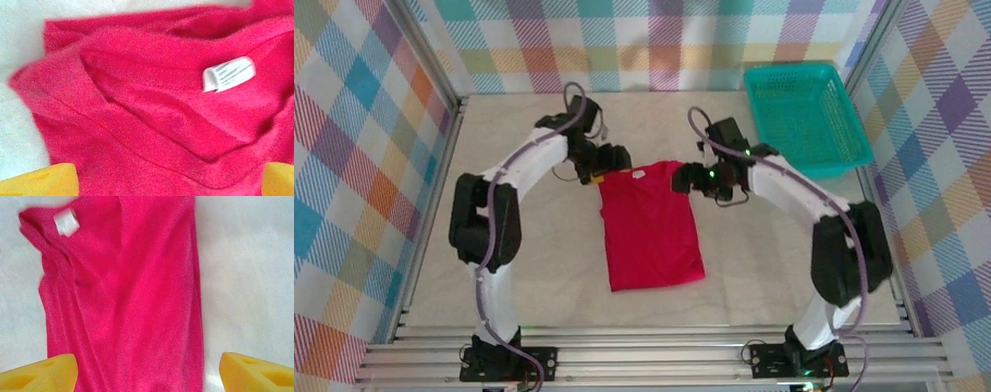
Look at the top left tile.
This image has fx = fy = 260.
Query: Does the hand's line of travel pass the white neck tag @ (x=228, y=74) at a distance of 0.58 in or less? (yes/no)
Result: no
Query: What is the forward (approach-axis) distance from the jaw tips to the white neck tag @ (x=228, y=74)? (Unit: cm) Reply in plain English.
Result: Moving straight along its axis, the tool tip reaches the level of the white neck tag @ (x=228, y=74) after 6.5 cm.
